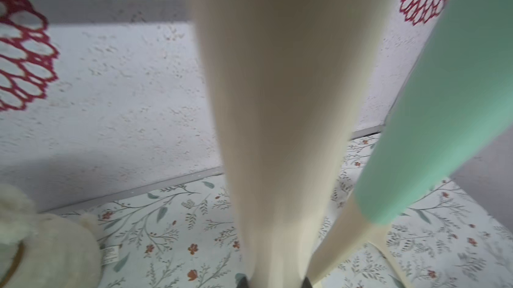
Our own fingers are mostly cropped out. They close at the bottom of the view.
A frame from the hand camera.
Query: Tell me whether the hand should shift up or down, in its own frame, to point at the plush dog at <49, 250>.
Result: Down.
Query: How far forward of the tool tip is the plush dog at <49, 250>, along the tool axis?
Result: 0.11m.
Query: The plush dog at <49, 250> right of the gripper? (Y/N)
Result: N
